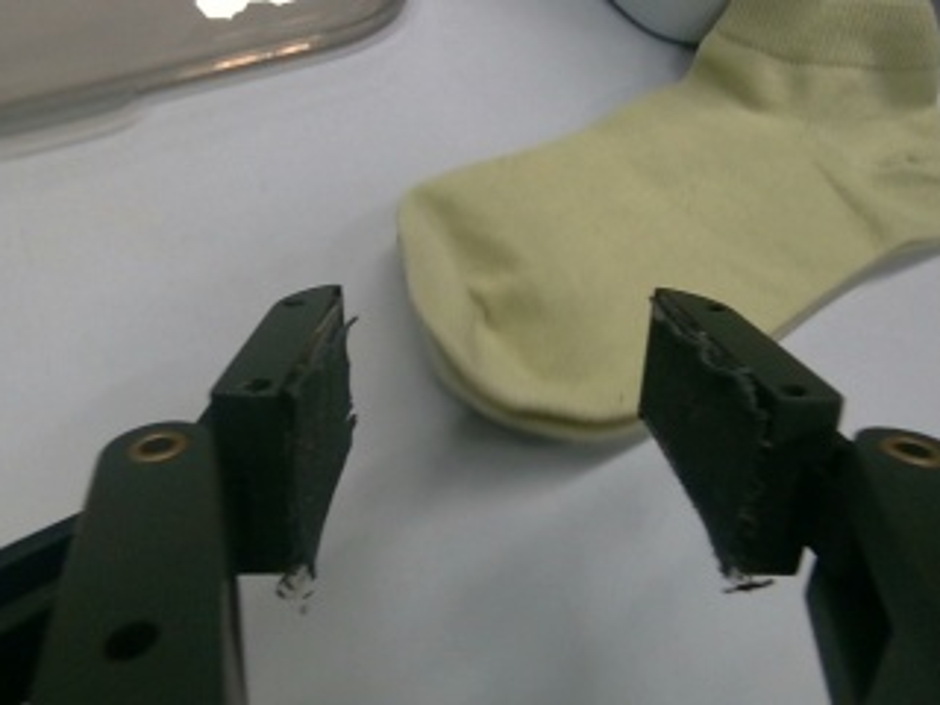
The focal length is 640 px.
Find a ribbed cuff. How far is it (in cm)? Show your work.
Location: (832, 33)
Edge pixels: (724, 35), (938, 35)
Span in pixels = 938 - 724 = 214 px
Physical span ~ 5.9 cm
Distance from the camera = focal length * physical span / span in pixels = 640 * 5.9 / 214 = 17.6 cm
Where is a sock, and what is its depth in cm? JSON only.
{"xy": [785, 168], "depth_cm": 17.7}
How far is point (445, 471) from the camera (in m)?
0.14
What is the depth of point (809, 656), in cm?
12.5
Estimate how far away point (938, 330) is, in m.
0.17
